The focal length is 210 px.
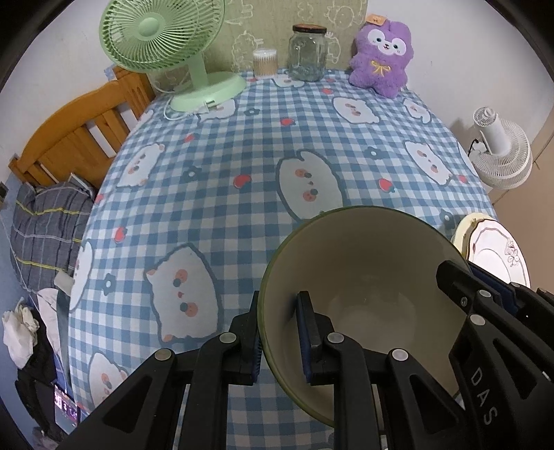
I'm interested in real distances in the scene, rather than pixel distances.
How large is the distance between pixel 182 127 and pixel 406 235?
37.7 cm

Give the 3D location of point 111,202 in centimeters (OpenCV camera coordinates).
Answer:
(-26.0, -6.1, 24.9)

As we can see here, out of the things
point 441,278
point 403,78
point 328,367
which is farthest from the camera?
point 403,78

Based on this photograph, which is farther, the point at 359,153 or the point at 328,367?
the point at 359,153

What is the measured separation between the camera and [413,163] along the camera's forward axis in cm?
27.1

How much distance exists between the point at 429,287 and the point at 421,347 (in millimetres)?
41

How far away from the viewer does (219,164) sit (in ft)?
0.89

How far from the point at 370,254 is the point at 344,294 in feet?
0.11

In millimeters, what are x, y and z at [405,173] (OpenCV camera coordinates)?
(185, -100, 262)

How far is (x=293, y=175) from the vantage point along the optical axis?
25.8 centimetres

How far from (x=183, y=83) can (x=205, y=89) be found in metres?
0.10

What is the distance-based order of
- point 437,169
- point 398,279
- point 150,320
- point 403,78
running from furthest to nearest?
point 403,78 → point 437,169 → point 150,320 → point 398,279

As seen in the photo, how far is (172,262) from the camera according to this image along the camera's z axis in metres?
0.21

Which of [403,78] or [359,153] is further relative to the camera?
[403,78]

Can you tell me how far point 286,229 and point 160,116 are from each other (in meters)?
0.38

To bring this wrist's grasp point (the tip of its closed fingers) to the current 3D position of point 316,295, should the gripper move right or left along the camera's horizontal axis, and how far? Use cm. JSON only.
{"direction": "right", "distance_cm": 2.4}

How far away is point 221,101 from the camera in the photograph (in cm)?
33.9

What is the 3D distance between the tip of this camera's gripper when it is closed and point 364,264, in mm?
63

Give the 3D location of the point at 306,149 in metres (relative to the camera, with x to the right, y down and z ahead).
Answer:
(0.037, -0.130, 0.278)

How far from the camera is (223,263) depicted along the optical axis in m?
0.21

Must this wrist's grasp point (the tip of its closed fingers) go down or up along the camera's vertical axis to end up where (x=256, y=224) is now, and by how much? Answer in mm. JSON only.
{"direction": "up", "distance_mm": 53}

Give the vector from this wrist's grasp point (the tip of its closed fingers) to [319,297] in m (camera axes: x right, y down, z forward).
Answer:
(0.027, 0.003, 0.007)

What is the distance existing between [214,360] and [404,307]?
0.13 meters

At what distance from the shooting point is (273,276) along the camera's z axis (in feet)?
0.34

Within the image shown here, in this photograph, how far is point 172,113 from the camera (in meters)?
0.34

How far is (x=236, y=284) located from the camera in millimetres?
203
